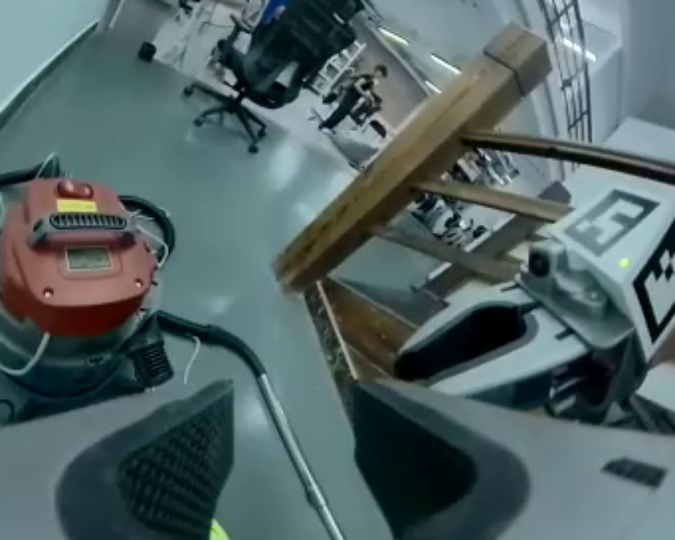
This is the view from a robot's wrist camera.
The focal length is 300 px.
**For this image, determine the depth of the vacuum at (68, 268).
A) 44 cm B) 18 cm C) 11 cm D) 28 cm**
D

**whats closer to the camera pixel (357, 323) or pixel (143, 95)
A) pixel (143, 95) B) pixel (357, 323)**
B

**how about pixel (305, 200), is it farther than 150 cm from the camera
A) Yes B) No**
A

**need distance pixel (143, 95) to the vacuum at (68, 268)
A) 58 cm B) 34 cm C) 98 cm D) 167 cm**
D

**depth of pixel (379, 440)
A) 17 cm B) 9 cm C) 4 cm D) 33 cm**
B

